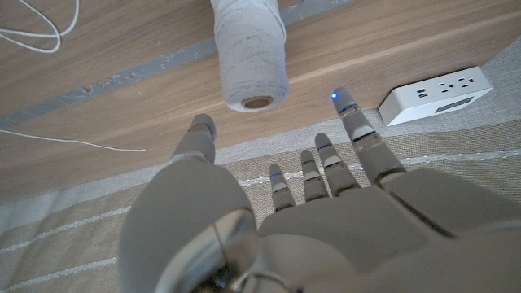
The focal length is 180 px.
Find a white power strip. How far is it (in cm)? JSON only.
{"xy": [435, 92], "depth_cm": 30.6}
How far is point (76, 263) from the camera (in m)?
0.46
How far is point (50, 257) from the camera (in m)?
0.48
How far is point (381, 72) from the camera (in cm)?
28.8
